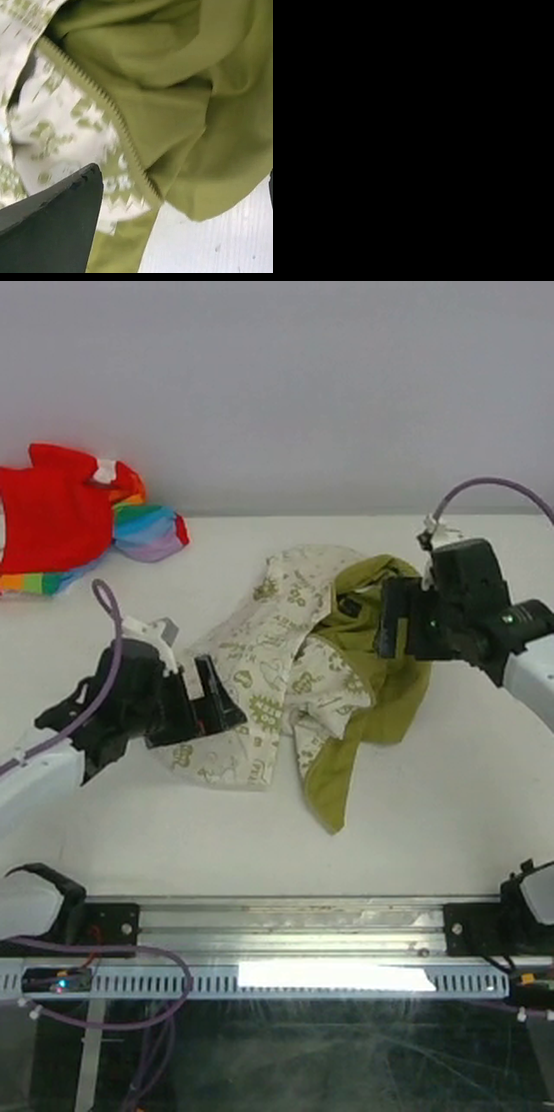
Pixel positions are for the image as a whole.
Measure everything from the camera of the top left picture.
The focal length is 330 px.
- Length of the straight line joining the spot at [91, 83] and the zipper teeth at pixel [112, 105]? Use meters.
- 0.020 meters
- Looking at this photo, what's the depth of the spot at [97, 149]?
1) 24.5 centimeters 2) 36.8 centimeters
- 1
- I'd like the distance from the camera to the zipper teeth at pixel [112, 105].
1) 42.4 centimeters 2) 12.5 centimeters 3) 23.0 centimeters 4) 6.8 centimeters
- 3
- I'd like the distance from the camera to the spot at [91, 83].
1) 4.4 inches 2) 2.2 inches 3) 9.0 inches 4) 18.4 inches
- 3
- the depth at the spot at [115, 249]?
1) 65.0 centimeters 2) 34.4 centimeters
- 2
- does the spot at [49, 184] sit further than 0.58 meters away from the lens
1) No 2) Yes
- 1
